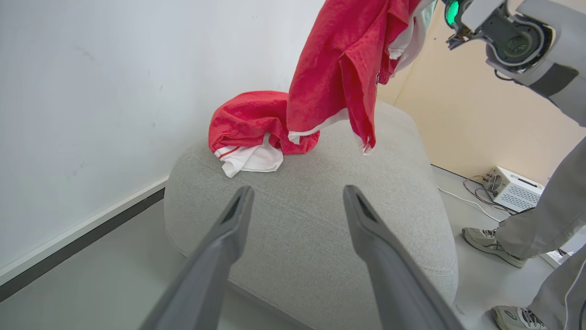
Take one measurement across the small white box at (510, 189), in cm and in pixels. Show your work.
True span ≈ 21.1 cm
Endpoints: (503, 206), (518, 174)
Apparent span = √((518 − 503)² + (206 − 174)²) = 35 px
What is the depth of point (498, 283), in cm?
77.1
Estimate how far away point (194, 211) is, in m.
0.395
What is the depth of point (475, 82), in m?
1.226
